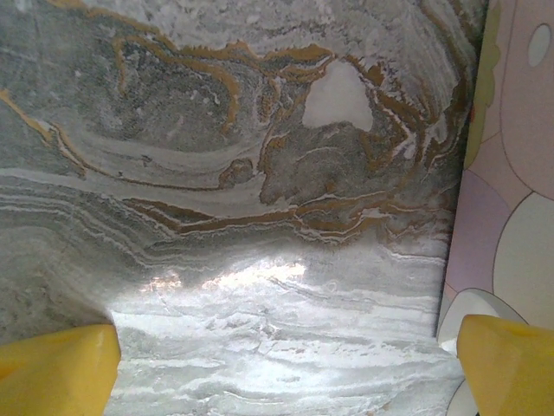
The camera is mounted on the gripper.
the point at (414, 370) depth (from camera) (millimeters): 141
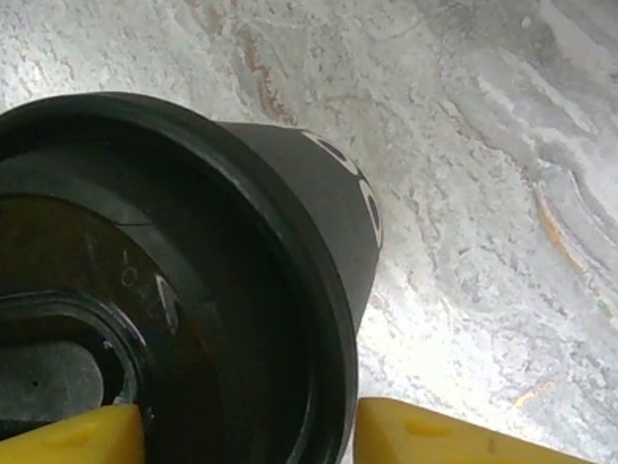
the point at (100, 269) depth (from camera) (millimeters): 86
